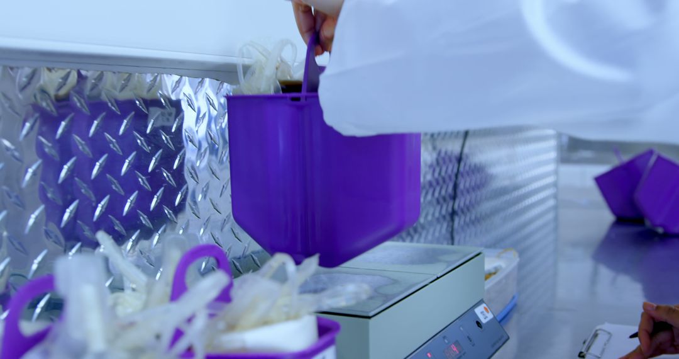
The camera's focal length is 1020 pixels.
Before I pick it up, is the purple plastic bin at <316, 177> wider than 0.3 meters?
No.
Where along the depth axis is the purple plastic bin at <316, 177>, counting from the camera? Roughly is fine.
1.2 meters.
